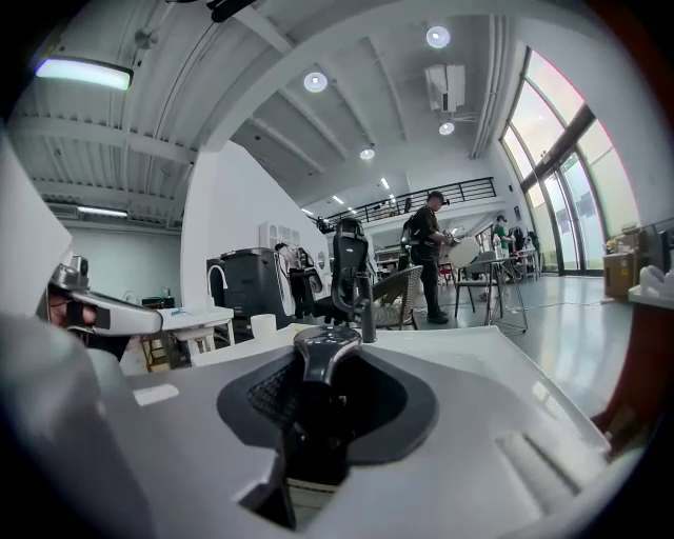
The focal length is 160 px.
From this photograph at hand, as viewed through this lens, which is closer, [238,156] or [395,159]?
[238,156]

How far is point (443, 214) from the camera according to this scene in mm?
4520

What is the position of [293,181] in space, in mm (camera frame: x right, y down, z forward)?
(-1846, -3892, 6777)

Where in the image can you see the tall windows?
[558,200]

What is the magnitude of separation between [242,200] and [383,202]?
502.6cm

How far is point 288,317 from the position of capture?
1.738 meters

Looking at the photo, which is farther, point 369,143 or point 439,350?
point 369,143

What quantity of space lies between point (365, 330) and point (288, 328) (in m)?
0.316

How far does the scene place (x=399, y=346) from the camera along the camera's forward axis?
1.045ft

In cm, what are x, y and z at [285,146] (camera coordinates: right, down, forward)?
(-175.0, -440.6, 497.9)

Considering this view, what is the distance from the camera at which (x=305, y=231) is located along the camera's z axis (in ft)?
13.760

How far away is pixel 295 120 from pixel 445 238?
18.983ft

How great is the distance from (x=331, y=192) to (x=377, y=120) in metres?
3.334

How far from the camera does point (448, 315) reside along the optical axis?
5.756 ft

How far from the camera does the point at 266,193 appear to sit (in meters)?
3.189

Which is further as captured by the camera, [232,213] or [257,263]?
[232,213]

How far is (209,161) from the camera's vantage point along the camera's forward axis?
4.564ft

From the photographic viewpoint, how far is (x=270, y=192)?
326.4 cm
